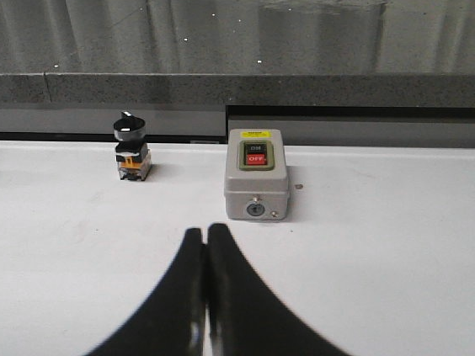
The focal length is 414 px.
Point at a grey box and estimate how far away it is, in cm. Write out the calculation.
Location: (256, 172)
Edge pixels: (225, 174), (288, 174)
Size in pixels = 288 − 225 = 63 px
True size ≈ 5.7 cm
Distance from the camera = focal length × true size / size in pixels = 414 × 5.7 / 63 = 37.5 cm
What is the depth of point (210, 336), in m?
0.093
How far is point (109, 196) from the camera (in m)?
0.444
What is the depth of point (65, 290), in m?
0.332
